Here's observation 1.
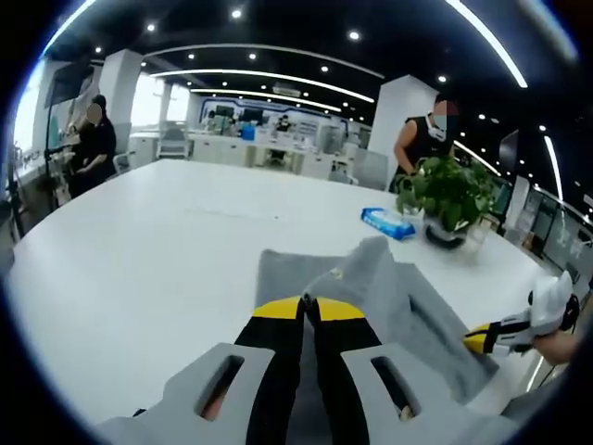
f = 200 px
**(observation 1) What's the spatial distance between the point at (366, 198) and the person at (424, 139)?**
0.79 m

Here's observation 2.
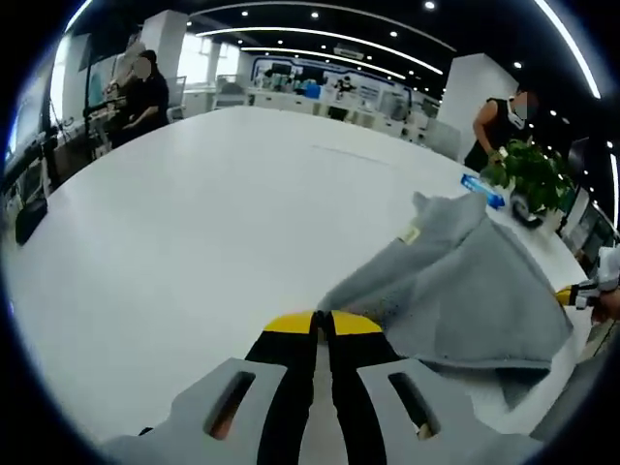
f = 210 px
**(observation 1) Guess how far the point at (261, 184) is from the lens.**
0.80 m

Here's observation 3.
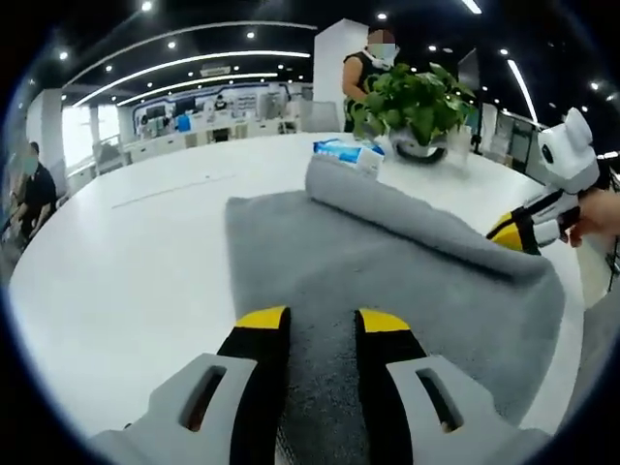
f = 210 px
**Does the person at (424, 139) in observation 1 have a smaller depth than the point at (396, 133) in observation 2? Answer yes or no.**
yes

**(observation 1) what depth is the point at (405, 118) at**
2.49 m

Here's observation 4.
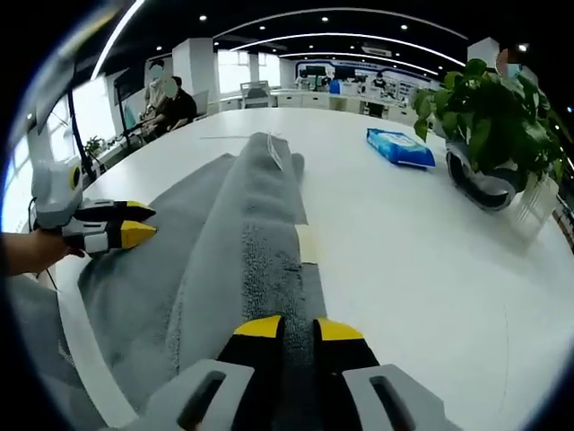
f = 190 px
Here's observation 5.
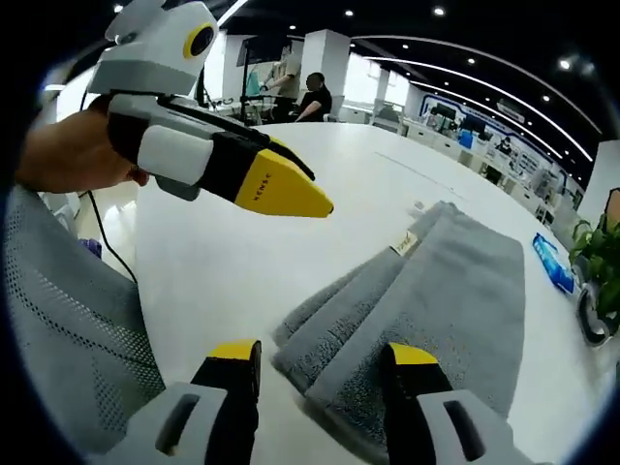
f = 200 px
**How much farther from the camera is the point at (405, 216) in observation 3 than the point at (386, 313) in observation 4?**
0.07 m

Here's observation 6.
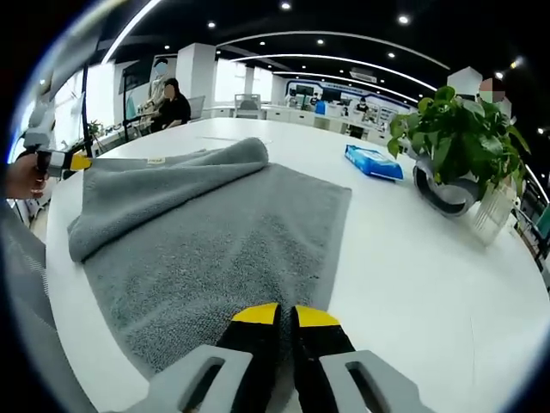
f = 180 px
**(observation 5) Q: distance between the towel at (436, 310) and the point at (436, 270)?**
0.05 m

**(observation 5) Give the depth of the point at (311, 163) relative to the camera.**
0.36 m

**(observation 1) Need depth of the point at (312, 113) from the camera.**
5.25 m

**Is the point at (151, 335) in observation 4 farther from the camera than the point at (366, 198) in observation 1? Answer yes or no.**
no

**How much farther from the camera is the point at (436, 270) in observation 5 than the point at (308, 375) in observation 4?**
0.09 m

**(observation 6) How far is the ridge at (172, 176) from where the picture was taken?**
0.21 m

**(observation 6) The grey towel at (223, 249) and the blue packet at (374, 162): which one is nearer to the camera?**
the grey towel

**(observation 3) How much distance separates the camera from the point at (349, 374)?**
0.09 m

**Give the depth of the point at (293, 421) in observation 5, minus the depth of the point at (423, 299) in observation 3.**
-0.04 m

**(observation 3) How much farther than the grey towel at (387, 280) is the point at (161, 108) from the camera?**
3.28 m

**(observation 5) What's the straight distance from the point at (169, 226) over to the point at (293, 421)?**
0.24 m

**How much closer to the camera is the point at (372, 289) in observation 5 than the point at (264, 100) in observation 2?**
2.11 m

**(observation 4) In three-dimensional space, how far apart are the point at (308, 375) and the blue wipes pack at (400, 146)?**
0.38 m

